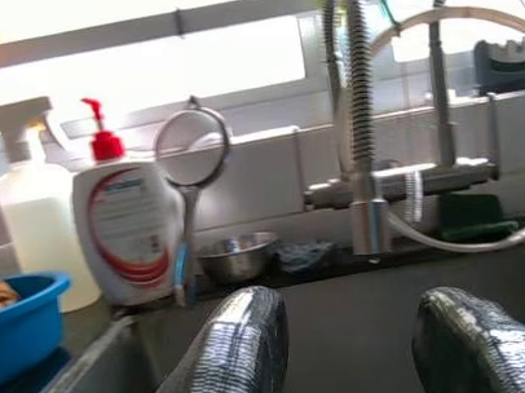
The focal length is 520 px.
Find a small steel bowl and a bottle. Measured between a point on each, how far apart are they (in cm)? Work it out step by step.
Small steel bowl: at (235, 260), depth ≈ 48.3 cm
Bottle: at (34, 193), depth ≈ 48.0 cm
Gap across the image ≈ 20.0 cm
Depth gap = 48.3 − 48.0 = 0.3 cm
Distance = √(gap across the image² + depth gap²) = √(20.0² + 0.3²) = 20.0 cm
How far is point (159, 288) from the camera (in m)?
0.482
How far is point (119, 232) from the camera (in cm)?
47.0
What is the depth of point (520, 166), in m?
0.527
